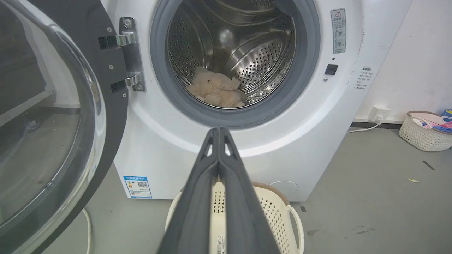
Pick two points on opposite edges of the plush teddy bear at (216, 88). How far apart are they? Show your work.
Physical size ≈ 18.3 cm
Edges: (192, 81), (242, 97)
Size in pixels = √((242 - 192)² + (97 - 81)²) = 52 px
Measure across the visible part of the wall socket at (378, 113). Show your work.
Physical size ≈ 10.5 cm
Edges: (371, 110), (386, 118)
Size in pixels = √((386 - 371)² + (118 - 110)²) = 17 px
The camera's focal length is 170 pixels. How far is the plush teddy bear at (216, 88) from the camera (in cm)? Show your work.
Depth = focal length × physical size / size in pixels = 170 × 18.3 / 52 = 59.8 cm
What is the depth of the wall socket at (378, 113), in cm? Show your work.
Depth = focal length × physical size / size in pixels = 170 × 10.5 / 17 = 105.0 cm
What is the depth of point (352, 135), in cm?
101.5
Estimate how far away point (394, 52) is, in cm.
84.9
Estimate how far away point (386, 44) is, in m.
0.320
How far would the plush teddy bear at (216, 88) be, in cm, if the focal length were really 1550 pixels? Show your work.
Depth = focal length × physical size / size in pixels = 1550 × 18.3 / 52 = 545.5 cm
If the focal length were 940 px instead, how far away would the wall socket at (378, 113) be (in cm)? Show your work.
Depth = focal length × physical size / size in pixels = 940 × 10.5 / 17 = 580.6 cm
